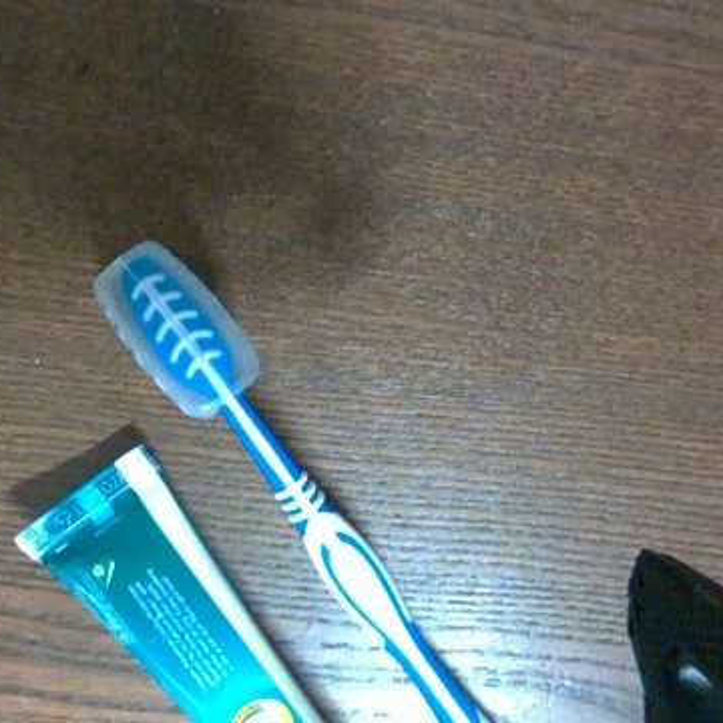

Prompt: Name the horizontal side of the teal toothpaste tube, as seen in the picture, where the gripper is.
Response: Right.

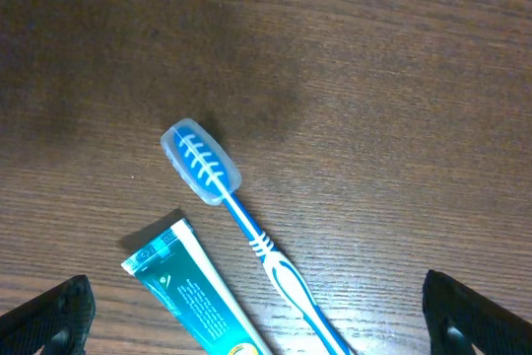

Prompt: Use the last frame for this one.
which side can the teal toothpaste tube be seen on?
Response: Left.

